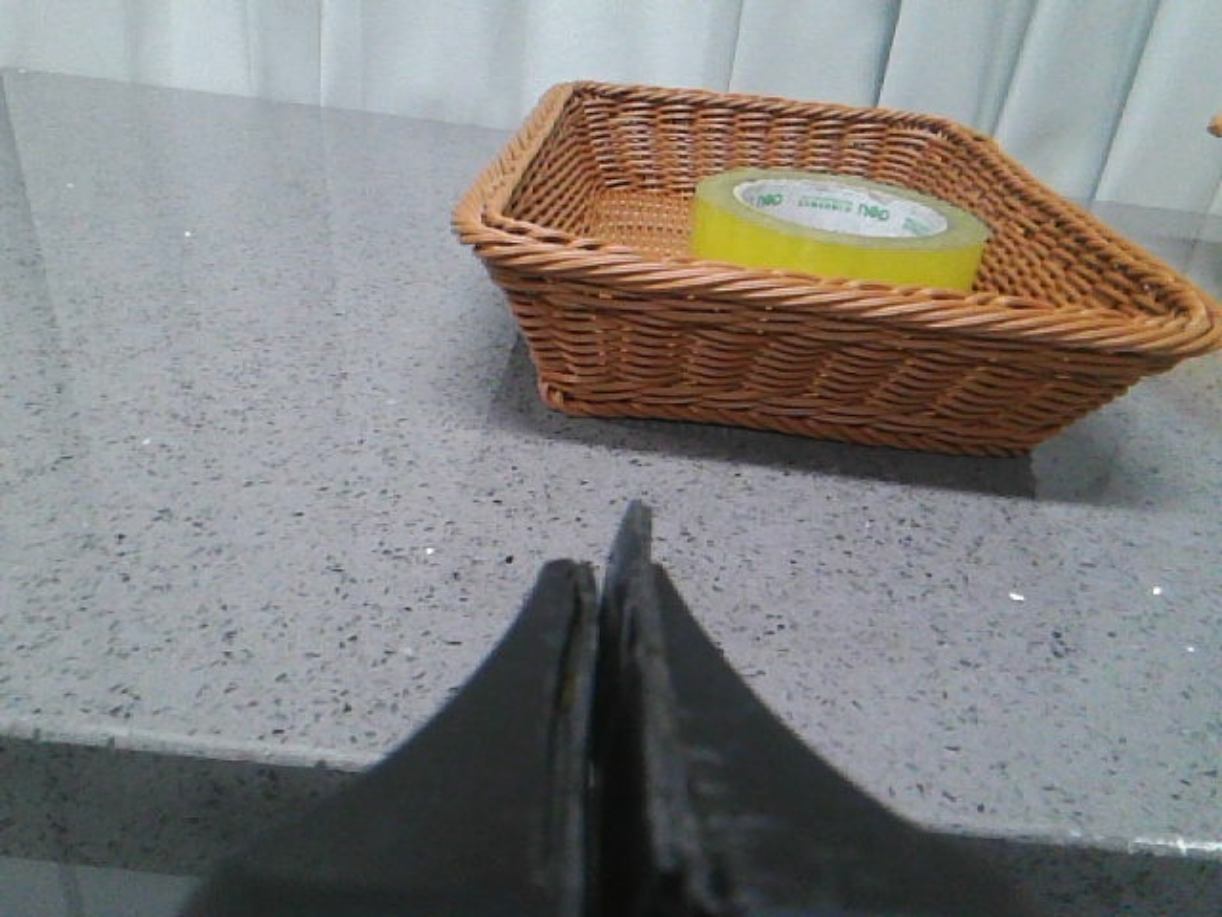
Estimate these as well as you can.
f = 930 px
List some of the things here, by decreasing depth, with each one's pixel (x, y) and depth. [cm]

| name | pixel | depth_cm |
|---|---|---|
| brown wicker basket | [581, 220] | 47.9 |
| yellow tape roll | [808, 222] | 40.5 |

